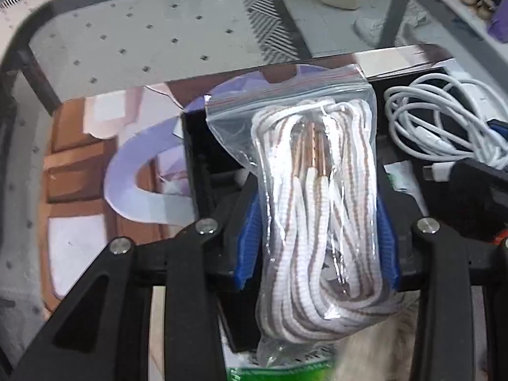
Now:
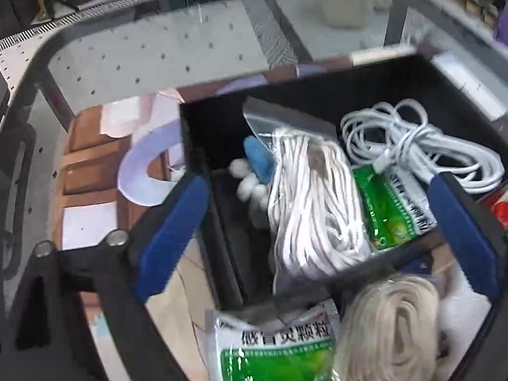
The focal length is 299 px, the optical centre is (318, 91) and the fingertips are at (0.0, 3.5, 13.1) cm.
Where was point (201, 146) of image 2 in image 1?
[202, 153]
